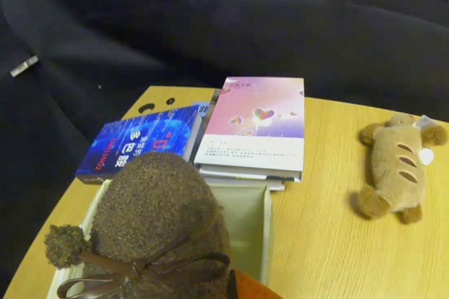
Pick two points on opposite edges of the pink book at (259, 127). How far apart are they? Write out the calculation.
True span ≈ 15.6 cm
Endpoints: (207, 125), (303, 129)
Apparent span = √((303 − 207)² + (129 − 125)²) = 96 px
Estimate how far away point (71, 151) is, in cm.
91.3
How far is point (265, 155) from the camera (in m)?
0.370
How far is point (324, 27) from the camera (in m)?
0.464
